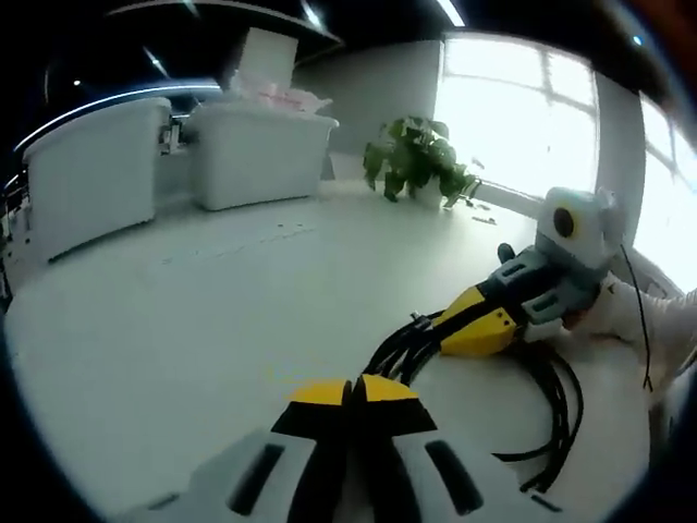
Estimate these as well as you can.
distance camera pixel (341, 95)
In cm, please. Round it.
Pixel (341, 95) sits about 249 centimeters away.
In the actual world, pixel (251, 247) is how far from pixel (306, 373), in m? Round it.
Just about 0.22 meters.
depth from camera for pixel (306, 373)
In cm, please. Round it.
13 centimeters.
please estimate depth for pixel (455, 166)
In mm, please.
I'd say 661 millimeters.
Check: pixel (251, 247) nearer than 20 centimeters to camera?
no
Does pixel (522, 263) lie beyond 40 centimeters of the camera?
no
